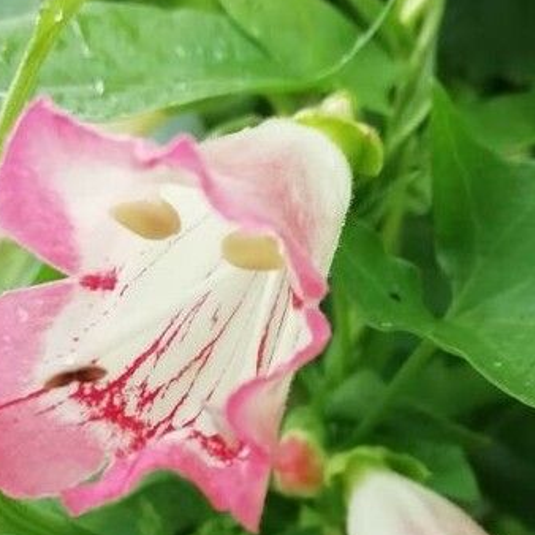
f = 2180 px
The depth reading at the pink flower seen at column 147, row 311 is 8.1 in.
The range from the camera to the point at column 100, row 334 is 7.9 in.
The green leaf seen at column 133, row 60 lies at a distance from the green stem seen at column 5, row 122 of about 1.6 in.
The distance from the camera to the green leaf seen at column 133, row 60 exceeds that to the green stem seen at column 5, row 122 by 1.5 in.
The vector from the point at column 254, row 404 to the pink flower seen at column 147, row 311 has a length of 1.3 in.
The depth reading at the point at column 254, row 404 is 6.9 in.
